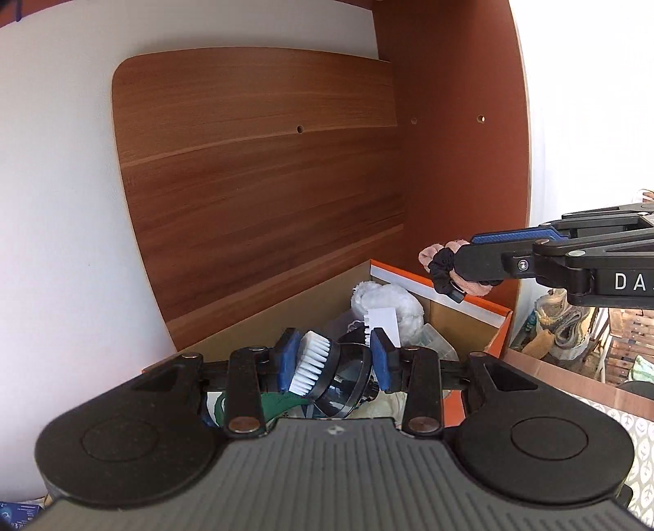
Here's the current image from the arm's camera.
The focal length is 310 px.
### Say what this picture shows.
Your gripper is holding a white-bristled brush over an open cardboard box of assorted items, while another gripper arm reaches in from the right.

### Could you estimate how far the wooden panel located at (262,176) is from the camera, in meters? Round it.
0.27 m

### How distant is point (264,113) from point (499,206), in meters? Round it.
0.28 m

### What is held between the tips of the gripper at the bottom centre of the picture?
A brush with white bristles.

### Does point (523,384) lie farther from the camera than point (499,206)? (Y/N)
N

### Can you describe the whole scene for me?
You are looking into a corner with white walls and reddish-brown wooden panels, where an open box full of mixed items sits. Your black gripper with blue-lined fingers has a brush in its grasp, and a second black gripper on the right is holding something pink and black that looks like soft fabric. Past the panel on the right, there is some clutter and a slatted wooden surface.

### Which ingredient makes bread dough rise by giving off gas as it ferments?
Yeast.

### Taking depth into account, what's the distance between the wooden panel located at (262,176) and point (274,103), in meters? Round it.
0.07 m

